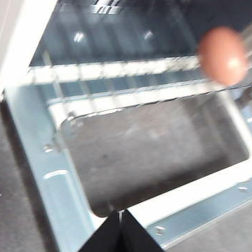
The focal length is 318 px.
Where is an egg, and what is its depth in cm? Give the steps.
Pixel: (222, 56)
Edge pixels: (216, 27), (229, 85)
Size in pixels = √((229 − 216)² + (85 − 27)²) = 59 px
Physical size ≈ 6.3 cm
Depth = focal length × physical size / size in pixels = 318 × 6.3 / 59 = 34.0 cm
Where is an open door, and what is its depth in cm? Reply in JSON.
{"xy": [199, 205], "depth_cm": 30.5}
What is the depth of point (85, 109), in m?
0.28
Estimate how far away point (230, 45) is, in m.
0.33
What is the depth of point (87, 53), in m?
0.34
